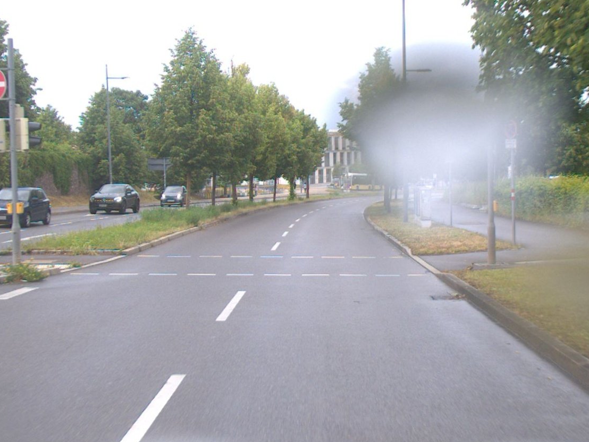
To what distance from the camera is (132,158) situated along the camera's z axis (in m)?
72.0

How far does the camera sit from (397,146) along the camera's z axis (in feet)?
142

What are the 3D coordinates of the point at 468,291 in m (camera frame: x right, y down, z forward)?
(2.53, 0.98, 12.42)

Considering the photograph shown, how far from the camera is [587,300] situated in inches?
424

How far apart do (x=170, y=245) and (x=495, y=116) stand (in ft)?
46.8

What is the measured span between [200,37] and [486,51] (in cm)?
2983

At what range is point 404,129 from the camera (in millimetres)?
42701

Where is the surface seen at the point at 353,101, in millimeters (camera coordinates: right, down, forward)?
(3225, -6213, 46552)

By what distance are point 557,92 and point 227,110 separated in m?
36.6

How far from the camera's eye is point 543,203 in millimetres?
32187

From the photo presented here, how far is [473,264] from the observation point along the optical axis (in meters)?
15.7

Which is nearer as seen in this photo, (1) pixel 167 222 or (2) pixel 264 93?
(1) pixel 167 222

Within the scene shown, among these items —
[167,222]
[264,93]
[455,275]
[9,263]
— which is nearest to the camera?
[455,275]

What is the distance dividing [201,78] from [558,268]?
982 inches

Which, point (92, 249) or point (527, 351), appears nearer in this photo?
point (527, 351)

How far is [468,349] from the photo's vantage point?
8.47m

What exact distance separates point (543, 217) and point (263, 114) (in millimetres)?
26652

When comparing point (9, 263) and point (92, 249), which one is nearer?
point (9, 263)

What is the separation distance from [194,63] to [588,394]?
33.0 m

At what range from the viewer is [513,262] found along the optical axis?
55.5ft

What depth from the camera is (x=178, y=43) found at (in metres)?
38.2

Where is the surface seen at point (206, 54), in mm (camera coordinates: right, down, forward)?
(-3941, -7102, 38534)

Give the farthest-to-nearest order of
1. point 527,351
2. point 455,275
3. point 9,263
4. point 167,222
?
point 167,222
point 9,263
point 455,275
point 527,351
